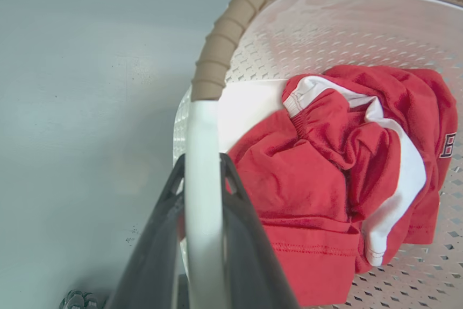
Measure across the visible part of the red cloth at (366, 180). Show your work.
True size ≈ 16.8 cm
Edges: (317, 74), (398, 248)
Size in pixels = √((398 − 317)² + (248 − 74)²) = 192 px
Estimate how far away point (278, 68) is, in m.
0.221
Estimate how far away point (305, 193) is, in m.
0.189
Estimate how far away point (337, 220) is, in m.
0.190
